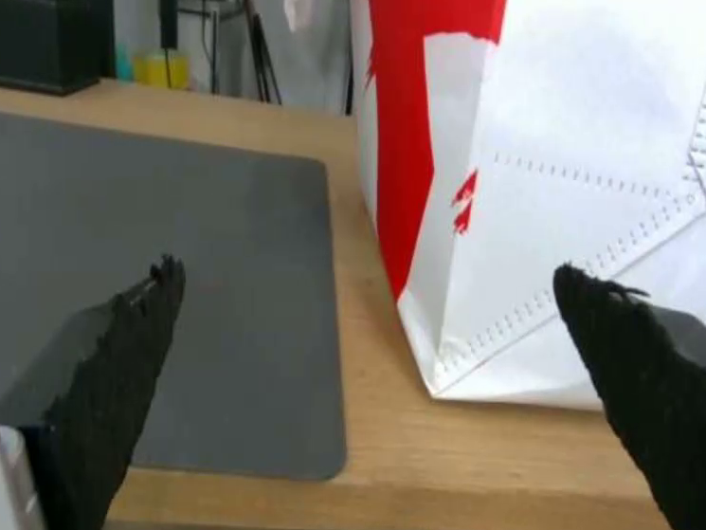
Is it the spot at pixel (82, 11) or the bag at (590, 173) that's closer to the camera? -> The bag at (590, 173)
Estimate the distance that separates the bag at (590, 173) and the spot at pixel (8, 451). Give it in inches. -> 7.6 inches
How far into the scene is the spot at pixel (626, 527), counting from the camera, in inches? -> 7.5 inches
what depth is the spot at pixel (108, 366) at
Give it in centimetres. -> 8.8 centimetres
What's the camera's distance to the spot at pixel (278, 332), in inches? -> 9.6 inches
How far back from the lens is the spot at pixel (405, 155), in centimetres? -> 23.1 centimetres
